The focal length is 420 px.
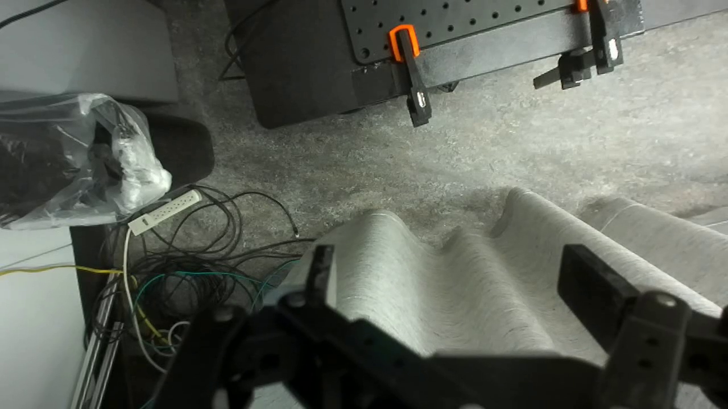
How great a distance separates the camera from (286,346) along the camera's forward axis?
0.11 meters

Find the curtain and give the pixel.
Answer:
[393, 279]

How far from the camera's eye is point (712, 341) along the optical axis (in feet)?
0.36
